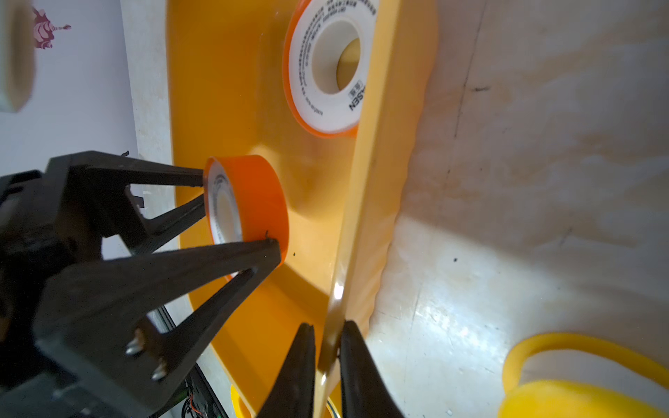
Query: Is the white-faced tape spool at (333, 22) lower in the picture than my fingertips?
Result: no
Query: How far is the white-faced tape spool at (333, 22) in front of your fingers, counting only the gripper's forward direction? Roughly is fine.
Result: approx. 0.09 meters
